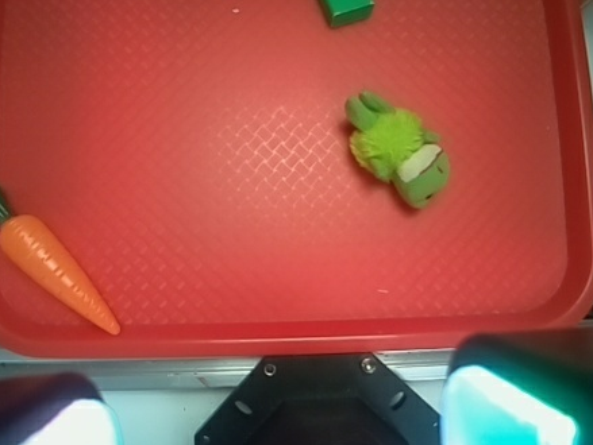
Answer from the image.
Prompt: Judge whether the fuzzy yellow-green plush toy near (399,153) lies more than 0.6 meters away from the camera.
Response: no

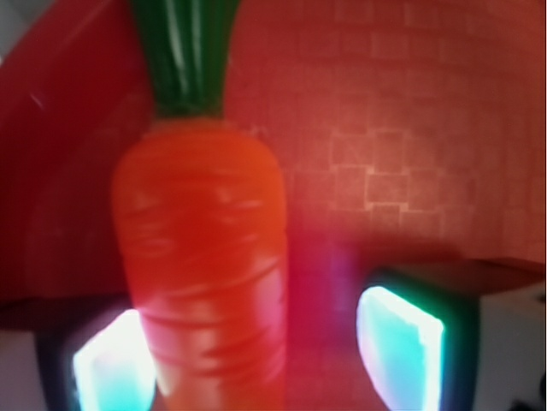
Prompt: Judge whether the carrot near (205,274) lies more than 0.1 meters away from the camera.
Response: no

